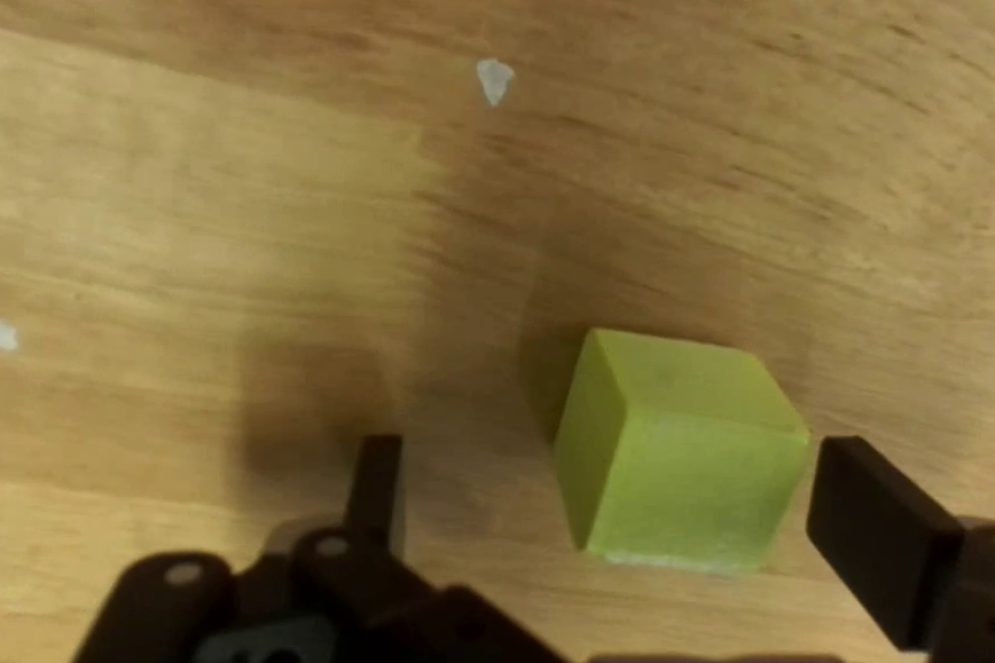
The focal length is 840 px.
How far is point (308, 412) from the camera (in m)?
0.156
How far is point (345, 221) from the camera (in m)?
0.143
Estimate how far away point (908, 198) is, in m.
0.156
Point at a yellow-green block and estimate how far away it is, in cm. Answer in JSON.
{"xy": [681, 434], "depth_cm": 13.4}
